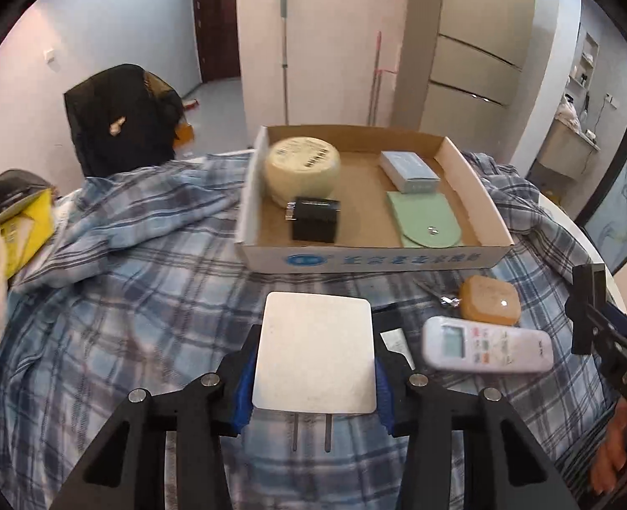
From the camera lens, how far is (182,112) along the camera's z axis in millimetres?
1051

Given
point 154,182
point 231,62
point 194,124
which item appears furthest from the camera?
point 231,62

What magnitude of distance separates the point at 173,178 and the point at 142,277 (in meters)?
0.119

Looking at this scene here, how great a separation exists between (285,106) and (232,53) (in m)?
2.785

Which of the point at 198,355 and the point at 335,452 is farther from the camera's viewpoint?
the point at 198,355

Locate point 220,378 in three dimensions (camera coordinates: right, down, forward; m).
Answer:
(-0.031, 0.041, 0.075)

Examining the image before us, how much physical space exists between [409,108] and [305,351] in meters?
1.457

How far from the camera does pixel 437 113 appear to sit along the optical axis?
3.305ft

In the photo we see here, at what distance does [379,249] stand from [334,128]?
18.4 cm

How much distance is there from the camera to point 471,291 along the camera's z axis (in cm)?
18.1

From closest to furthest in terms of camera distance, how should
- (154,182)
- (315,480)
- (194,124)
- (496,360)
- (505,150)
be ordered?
(315,480), (496,360), (154,182), (505,150), (194,124)

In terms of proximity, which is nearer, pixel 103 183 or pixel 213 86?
pixel 103 183

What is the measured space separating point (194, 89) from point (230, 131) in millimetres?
2091

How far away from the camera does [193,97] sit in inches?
107.86

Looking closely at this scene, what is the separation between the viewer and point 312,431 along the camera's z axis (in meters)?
0.134

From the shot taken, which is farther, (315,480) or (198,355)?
(198,355)

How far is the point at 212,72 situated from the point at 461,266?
14.491 ft

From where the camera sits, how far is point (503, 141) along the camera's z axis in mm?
1244

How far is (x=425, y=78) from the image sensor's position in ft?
2.986

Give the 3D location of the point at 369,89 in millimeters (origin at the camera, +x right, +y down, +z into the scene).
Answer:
(344, -1019, 1314)

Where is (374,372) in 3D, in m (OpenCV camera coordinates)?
(0.024, 0.045, 0.090)

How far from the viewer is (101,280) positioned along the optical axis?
7.37 inches

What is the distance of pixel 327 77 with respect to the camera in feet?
4.129
